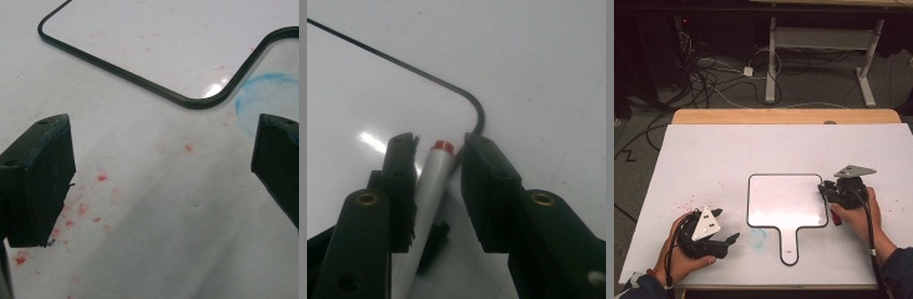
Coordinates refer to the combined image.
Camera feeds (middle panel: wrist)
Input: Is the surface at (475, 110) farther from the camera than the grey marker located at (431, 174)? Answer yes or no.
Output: Yes.
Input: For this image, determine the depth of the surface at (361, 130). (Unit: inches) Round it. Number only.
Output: 5
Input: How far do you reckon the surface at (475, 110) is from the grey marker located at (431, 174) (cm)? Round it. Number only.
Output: 6
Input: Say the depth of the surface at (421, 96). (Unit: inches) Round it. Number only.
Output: 6
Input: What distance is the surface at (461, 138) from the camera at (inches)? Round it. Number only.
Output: 5
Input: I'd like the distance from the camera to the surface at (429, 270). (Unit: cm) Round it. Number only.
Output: 10
